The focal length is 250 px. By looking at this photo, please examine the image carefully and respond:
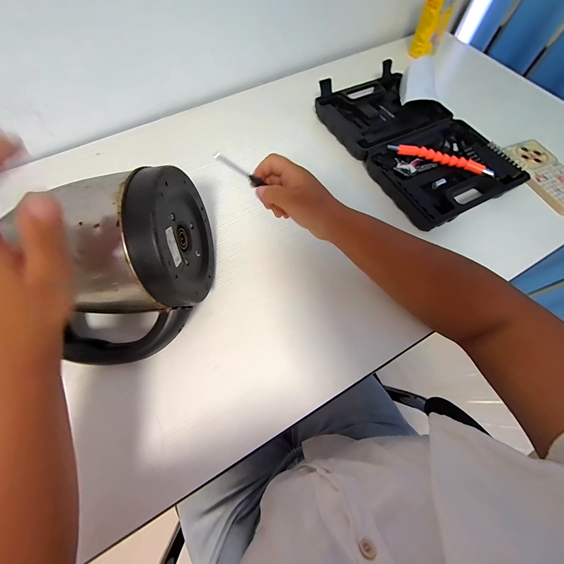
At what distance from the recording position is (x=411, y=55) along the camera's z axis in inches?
24.35

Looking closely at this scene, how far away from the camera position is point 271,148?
497mm

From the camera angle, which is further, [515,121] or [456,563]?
[515,121]

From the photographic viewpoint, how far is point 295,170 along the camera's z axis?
0.937 ft

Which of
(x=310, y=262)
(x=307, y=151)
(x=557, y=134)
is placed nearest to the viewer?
(x=310, y=262)

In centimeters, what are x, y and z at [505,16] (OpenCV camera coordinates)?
(57.1, -67.8, 64.4)

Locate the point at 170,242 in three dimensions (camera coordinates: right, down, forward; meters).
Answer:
(-0.113, -0.040, 0.254)

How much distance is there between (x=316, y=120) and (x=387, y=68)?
190 mm

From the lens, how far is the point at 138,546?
0.369 m

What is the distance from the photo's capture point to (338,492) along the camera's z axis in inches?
8.86

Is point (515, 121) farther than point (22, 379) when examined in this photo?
Yes

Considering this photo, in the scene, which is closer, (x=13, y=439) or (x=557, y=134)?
(x=13, y=439)

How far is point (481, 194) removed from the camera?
0.426 meters

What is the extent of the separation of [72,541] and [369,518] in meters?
0.229

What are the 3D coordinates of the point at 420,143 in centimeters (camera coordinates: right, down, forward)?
(26.1, -26.1, 47.5)

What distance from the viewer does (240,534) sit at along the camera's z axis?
0.352 m

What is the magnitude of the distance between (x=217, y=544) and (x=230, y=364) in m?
0.264

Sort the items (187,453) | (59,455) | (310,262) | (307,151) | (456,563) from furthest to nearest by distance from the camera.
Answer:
(307,151), (310,262), (187,453), (59,455), (456,563)

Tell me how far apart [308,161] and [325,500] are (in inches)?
19.87

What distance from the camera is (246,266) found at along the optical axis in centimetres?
37.1

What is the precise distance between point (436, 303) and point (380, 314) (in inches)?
3.07

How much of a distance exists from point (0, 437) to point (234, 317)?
8.67 inches

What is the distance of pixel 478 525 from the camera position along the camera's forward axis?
6.29 inches
